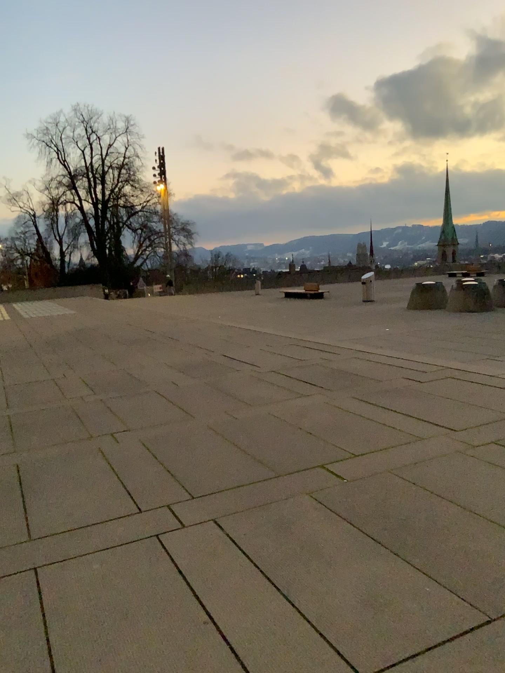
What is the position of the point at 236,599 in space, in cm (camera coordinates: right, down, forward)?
(-8, 139, 288)

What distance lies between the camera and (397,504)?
380 cm

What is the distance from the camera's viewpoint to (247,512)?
12.6 feet

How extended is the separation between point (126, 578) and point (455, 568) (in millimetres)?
1807

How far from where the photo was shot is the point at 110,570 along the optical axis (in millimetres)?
3221

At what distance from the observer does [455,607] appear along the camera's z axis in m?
2.71

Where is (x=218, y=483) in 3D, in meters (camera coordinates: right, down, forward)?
(-0.26, 1.21, 4.37)

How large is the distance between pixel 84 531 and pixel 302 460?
187 cm

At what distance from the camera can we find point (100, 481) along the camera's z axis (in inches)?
179

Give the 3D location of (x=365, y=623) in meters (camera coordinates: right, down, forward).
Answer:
(0.54, 1.38, 2.63)

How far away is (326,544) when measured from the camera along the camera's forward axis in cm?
336

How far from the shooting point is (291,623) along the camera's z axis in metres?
2.67

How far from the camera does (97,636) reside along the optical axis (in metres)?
2.66

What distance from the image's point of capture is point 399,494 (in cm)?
396
